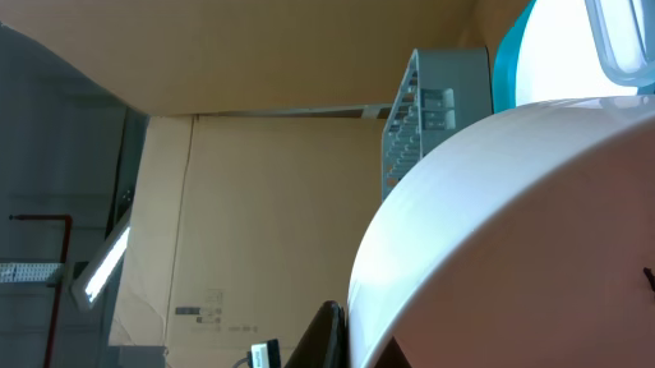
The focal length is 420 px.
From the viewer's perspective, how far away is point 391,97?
0.995 metres

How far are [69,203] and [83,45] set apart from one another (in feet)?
8.975

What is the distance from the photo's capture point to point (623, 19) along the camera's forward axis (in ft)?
0.547

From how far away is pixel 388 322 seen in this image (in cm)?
6.6

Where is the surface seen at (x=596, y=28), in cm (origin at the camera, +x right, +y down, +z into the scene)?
(11.7, -6.7, 17.1)

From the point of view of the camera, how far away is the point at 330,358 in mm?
68

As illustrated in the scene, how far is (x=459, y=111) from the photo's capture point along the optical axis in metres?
0.563

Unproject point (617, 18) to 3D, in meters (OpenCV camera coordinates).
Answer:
(0.124, -0.071, 0.168)

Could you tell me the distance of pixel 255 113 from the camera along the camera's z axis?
119.4 centimetres

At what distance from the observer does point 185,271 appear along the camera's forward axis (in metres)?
1.140

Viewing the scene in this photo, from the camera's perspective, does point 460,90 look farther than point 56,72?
No

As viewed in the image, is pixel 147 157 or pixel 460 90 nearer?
pixel 460 90

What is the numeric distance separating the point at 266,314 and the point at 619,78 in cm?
107.7

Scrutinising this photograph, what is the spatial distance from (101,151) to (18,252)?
0.863m

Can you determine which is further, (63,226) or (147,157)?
(63,226)

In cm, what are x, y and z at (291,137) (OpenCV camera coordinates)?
(-10.4, -13.8, 122.8)

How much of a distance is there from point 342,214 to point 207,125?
0.473 metres

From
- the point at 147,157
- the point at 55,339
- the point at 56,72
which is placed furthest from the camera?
the point at 56,72

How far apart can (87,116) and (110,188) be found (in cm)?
60.3

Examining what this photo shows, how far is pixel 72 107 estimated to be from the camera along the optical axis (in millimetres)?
3223

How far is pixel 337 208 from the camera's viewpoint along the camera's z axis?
3.899ft

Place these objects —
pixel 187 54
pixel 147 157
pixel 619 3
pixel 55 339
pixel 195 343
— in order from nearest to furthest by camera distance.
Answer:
pixel 619 3 → pixel 187 54 → pixel 195 343 → pixel 147 157 → pixel 55 339

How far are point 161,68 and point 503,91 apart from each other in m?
0.690
